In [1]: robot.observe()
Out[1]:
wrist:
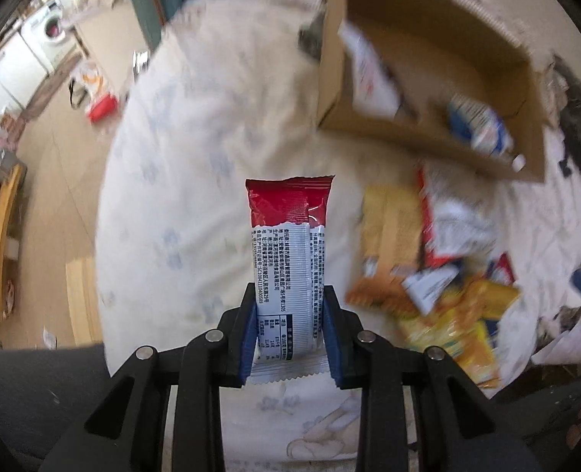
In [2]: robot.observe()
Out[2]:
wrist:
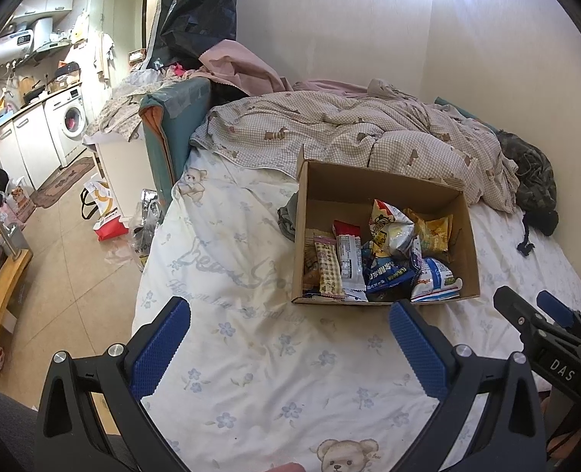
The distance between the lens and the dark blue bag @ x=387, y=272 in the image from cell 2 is 30.3 cm.
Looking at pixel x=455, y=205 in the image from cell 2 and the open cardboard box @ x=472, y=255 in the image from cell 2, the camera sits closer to the open cardboard box @ x=472, y=255 in the image from cell 2.
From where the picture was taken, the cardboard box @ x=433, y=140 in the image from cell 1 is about 18.9 cm away.
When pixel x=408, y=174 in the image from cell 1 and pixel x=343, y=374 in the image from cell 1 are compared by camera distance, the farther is pixel x=408, y=174 in the image from cell 1.
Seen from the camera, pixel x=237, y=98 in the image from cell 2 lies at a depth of 83.8 cm.
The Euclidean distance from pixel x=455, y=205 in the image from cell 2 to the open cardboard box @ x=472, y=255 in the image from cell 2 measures 9.9 cm.
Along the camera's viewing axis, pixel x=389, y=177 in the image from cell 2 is 32.1 cm out.
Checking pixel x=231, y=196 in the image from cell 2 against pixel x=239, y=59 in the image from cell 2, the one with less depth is pixel x=231, y=196 in the image from cell 2.
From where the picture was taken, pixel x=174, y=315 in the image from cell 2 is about 9.1 cm away.
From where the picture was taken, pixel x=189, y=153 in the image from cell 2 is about 62.1 cm away.
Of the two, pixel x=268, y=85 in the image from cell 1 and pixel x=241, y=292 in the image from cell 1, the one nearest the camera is pixel x=241, y=292 in the image from cell 1.
